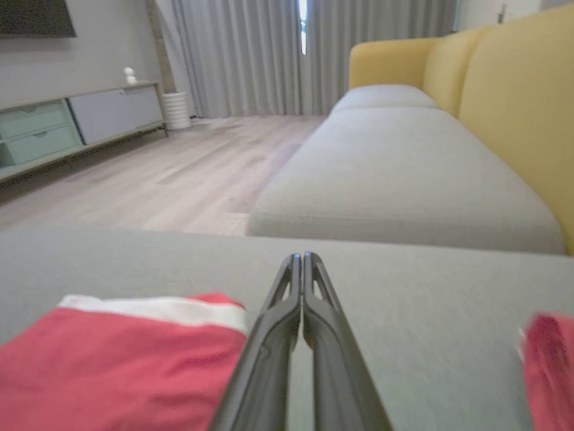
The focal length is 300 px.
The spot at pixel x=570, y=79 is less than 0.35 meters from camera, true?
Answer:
Nope
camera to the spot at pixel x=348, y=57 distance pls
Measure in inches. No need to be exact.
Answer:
124
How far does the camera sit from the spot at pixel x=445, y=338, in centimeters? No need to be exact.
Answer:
22
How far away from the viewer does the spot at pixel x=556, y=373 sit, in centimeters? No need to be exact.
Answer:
15
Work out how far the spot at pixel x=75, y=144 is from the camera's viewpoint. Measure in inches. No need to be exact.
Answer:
81
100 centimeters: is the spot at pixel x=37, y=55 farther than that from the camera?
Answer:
Yep
